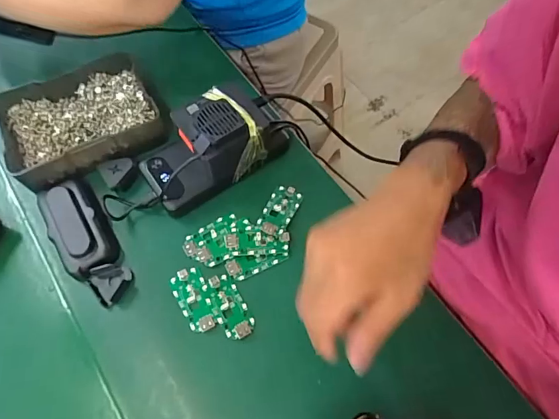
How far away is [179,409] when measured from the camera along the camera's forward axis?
0.35m

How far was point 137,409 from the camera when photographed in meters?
0.35

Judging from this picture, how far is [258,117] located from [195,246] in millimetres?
145

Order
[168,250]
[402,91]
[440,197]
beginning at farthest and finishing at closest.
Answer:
1. [402,91]
2. [168,250]
3. [440,197]

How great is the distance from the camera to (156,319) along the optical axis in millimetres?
376

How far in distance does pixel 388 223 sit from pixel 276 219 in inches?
6.35

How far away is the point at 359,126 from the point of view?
4.324 ft

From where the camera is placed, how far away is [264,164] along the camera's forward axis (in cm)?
44.6

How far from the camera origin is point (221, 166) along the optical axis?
397 millimetres

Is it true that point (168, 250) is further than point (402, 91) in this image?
No

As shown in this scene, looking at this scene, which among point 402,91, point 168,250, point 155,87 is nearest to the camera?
point 168,250

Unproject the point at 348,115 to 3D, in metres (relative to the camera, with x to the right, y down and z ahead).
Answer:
(0.231, -0.316, 1.331)

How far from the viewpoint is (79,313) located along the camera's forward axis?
1.330 feet

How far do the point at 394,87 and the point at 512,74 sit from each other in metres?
1.12

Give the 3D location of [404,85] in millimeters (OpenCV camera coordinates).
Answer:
(433, -429, 1374)

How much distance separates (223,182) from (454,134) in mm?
228

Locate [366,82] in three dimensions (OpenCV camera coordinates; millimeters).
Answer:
(305, -446, 1396)

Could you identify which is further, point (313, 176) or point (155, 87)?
point (155, 87)

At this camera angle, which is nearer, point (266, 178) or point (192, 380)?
point (192, 380)

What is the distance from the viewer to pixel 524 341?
416mm

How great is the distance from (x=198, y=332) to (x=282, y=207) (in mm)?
150

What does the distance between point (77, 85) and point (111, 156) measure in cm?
10.7

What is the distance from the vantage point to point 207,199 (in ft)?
1.41
